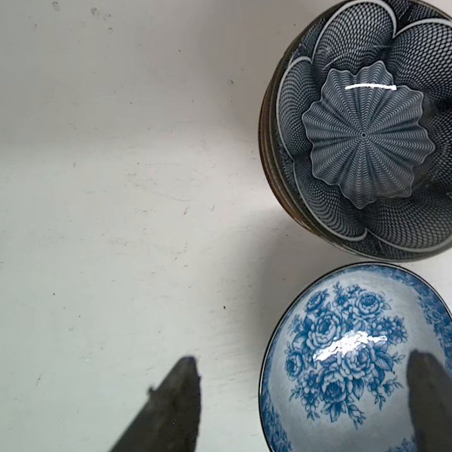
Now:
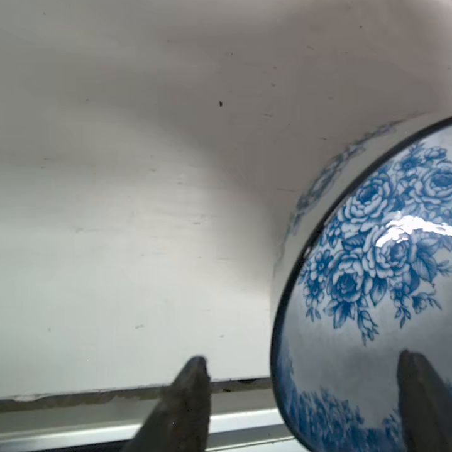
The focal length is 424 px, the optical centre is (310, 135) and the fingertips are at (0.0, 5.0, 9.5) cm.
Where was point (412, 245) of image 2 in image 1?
[370, 349]
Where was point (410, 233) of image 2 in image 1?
[366, 342]
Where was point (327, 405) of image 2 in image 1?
out of view
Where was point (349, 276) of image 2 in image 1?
[334, 383]
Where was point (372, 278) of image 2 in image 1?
[351, 381]
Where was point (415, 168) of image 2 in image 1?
[347, 301]
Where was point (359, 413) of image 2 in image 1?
out of view
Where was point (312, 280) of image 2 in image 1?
[307, 393]
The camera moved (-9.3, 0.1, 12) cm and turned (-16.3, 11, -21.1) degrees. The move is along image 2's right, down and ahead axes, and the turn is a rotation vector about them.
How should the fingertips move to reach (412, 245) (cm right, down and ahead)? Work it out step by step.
Same point in image 1: (370, 349)
Lens distortion: small
Without the rotation = (370, 349) rotated by (16.3, -11, 21.1) degrees = (235, 209)
Disparity in x = 235 − 412 = -177 px
Pixels from centre = 235 − 310 = -75 px
Depth = (focal length × move right − pixels from centre × move ahead) / disparity = (424 × (-9.3) − (-75) × 12) / (-177) = (-3943.2 − (-900)) / (-177) = -3043.2 / (-177) = 17.2 cm
Right of the camera ≈ 4.2 cm
Down from the camera ≈ 4.2 cm
Offset = (right, down, depth) − fingertips = (4.2, 4.2, 17.2) − (0.0, 5.0, 9.5) = (4.2, -0.8, 7.7) cm
Between the fingers? no
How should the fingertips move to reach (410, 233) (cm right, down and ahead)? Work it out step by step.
Same point in image 1: (366, 342)
Lens distortion: small
Without the rotation = (366, 342) rotated by (16.3, -11, 21.1) degrees = (233, 202)
Disparity in x = 233 − 410 = -177 px
Pixels from centre = 233 − 310 = -77 px
Depth = (focal length × move right − pixels from centre × move ahead) / disparity = (424 × (-9.3) − (-77) × 12) / (-177) = (-3943.2 − (-924)) / (-177) = -3019.2 / (-177) = 17.1 cm
Right of the camera ≈ 4.1 cm
Down from the camera ≈ 3.7 cm
Offset = (right, down, depth) − fingertips = (4.1, 3.7, 17.1) − (0.0, 5.0, 9.5) = (4.1, -1.3, 7.6) cm
Between the fingers? no
